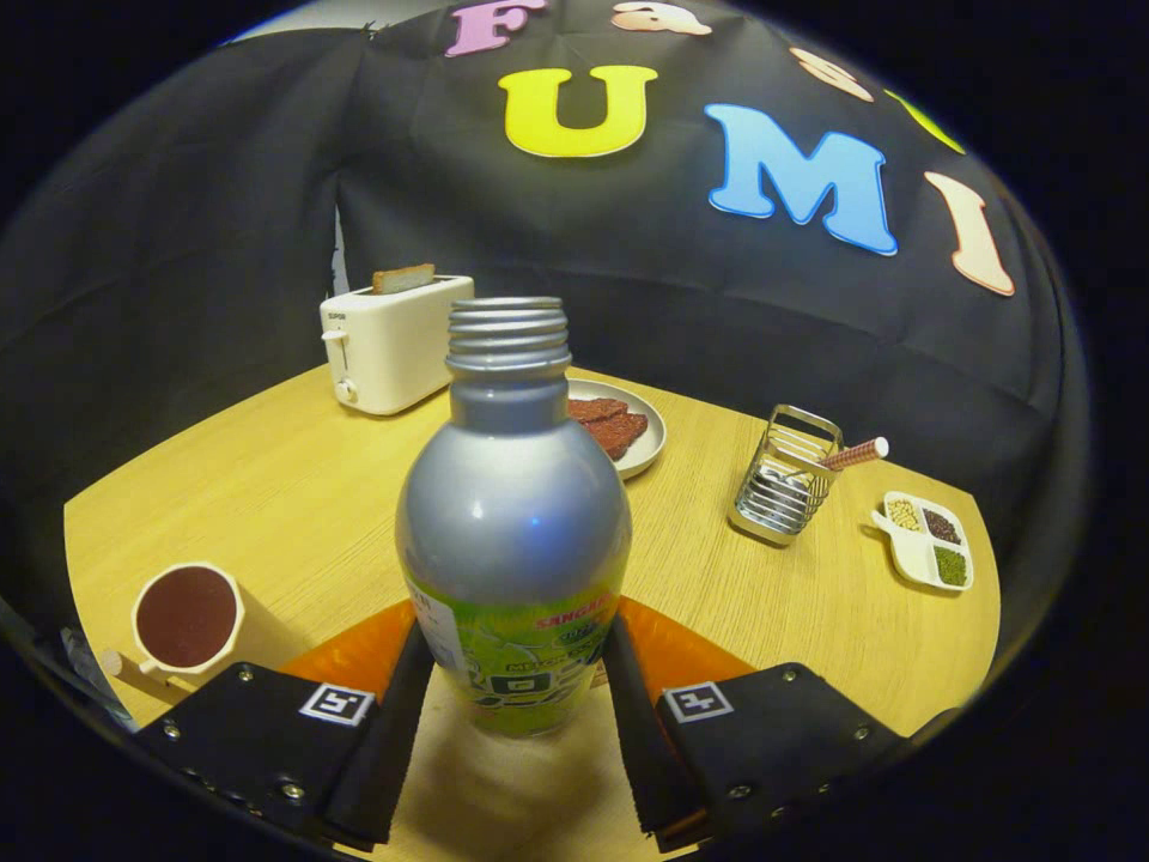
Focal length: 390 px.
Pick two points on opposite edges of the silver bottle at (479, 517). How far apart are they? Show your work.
Actual size ≈ 5.5 cm
Edges: (397, 517), (628, 517)
Apparent size = 628 - 397 = 231 px
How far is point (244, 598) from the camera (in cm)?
12.1
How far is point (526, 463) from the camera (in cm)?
8.2
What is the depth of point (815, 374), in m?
0.450
